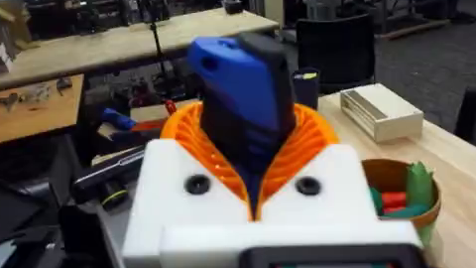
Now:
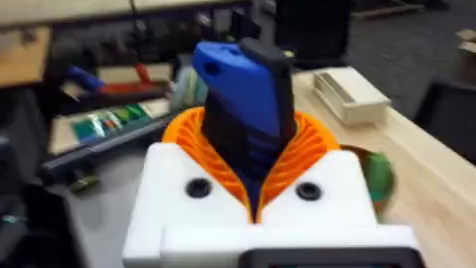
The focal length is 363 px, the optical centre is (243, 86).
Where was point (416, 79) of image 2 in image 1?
[451, 95]
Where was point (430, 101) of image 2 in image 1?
[470, 113]
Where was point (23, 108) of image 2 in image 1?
[63, 155]
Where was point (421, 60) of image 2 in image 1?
[455, 74]
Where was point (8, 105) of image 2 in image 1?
[47, 151]
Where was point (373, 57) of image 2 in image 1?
[403, 76]
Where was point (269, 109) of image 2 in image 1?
moved
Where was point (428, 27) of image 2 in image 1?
[458, 41]
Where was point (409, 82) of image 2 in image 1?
[444, 99]
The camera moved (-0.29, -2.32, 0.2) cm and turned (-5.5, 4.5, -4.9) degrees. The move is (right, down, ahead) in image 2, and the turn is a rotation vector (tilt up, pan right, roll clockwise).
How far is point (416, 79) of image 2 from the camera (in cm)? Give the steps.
Match in image 1: (451, 95)
Lens distortion: small
Without the rotation = (451, 95) rotated by (5.5, -4.5, 4.9) degrees = (415, 76)
Disparity in y = 76 − 79 = -3 px, too small to triangulate
Depth ≈ 285.4 cm
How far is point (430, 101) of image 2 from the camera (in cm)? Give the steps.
Match in image 1: (470, 113)
Lens distortion: small
Without the rotation = (470, 113) rotated by (5.5, -4.5, 4.9) degrees = (430, 95)
Disparity in y = 95 − 101 = -6 px, too small to triangulate
Depth ≈ 106.8 cm
